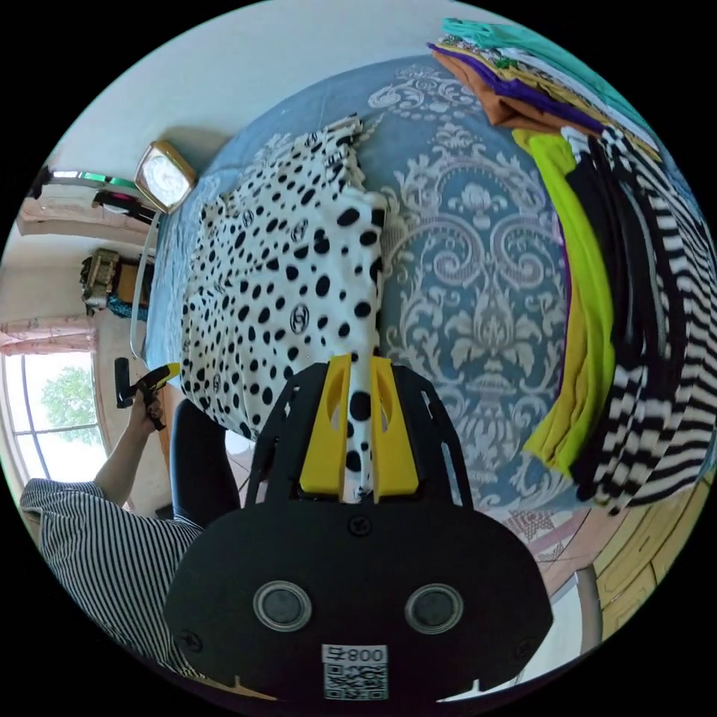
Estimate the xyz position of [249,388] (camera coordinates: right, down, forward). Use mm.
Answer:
(-246, 53, 420)

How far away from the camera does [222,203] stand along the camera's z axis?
50.7cm

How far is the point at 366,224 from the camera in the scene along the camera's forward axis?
0.276 meters

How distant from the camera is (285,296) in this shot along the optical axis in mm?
379

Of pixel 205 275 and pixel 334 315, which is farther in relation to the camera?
pixel 205 275

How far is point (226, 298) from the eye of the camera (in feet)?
1.574

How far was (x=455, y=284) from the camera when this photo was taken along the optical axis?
0.250 meters

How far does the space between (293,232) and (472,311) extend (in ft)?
1.203

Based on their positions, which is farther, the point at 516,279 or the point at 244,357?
the point at 244,357

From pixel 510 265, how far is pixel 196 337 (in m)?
0.842

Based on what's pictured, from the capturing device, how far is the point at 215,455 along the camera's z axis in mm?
605

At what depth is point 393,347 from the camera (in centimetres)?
28.6

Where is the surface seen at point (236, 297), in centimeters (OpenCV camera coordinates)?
(-31.4, -16.7, 45.8)

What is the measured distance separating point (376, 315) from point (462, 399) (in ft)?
0.539

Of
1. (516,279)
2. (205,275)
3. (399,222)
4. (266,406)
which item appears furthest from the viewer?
(205,275)

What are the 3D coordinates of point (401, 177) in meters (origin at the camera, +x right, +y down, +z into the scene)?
(0.069, -0.318, 0.269)

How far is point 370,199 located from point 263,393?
405 millimetres

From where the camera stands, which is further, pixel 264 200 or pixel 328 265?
pixel 264 200

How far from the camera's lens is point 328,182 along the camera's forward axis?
12.05 inches

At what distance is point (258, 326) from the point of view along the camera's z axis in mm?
415

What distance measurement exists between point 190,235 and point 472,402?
4.048ft

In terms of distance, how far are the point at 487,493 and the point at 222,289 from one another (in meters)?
0.737

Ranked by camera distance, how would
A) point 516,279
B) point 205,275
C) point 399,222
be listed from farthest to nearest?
point 205,275 → point 399,222 → point 516,279
